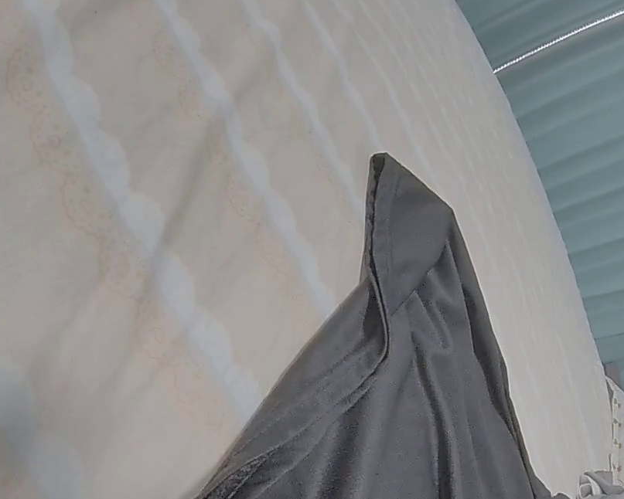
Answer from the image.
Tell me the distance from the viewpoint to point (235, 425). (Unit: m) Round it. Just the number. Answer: 0.15
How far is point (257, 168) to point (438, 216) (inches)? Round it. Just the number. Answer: 6
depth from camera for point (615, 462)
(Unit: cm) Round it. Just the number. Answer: 91
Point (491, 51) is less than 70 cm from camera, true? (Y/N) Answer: N
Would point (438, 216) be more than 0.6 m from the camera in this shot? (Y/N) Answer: N
